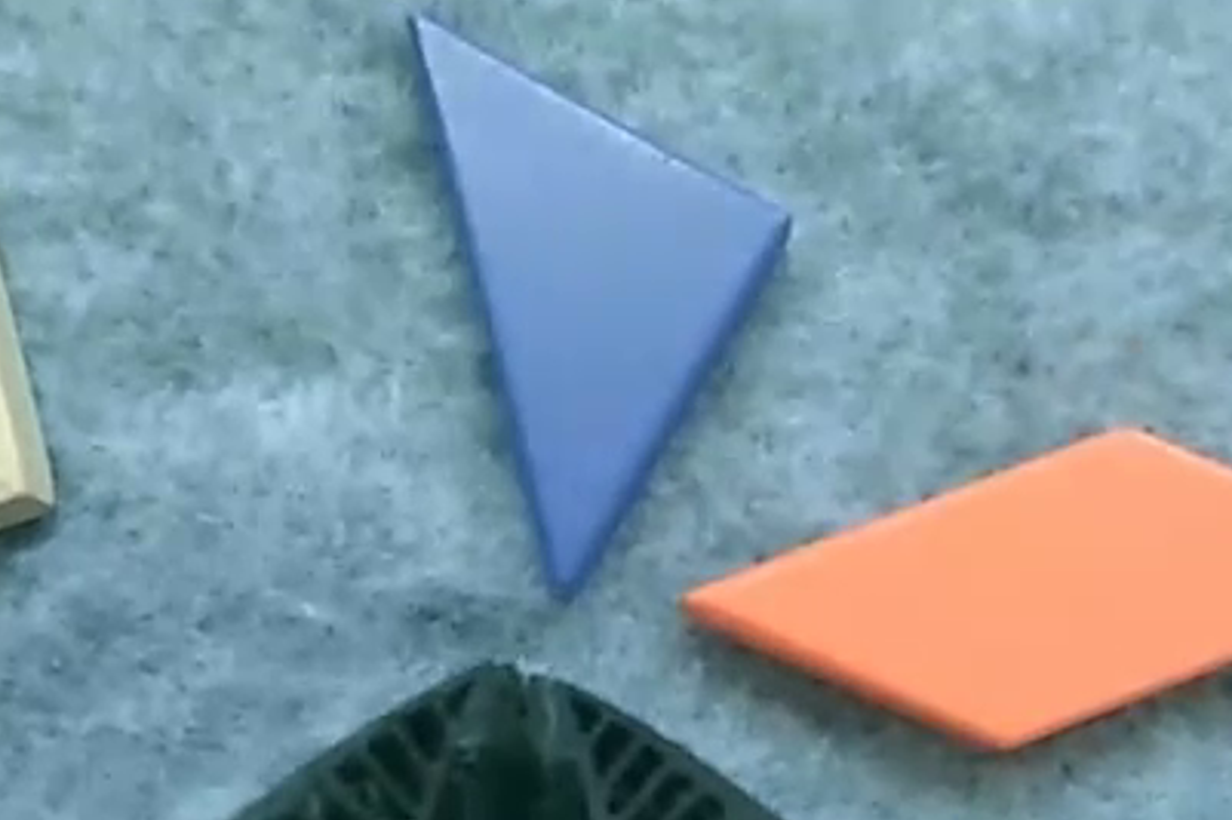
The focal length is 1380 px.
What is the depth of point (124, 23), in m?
0.17
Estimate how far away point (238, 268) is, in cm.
15.8
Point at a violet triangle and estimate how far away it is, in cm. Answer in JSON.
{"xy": [594, 274], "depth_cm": 15.0}
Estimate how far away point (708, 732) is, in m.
0.15
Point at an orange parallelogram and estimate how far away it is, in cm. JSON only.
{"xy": [1067, 578], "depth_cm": 14.3}
